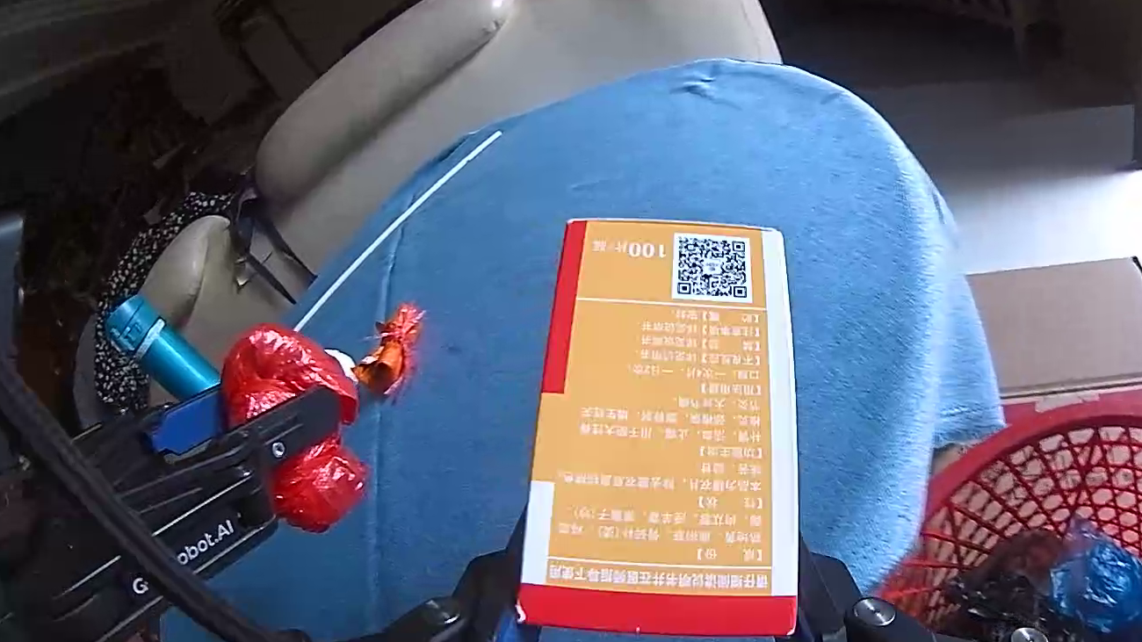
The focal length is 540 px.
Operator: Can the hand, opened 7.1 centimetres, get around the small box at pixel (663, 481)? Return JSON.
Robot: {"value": true}
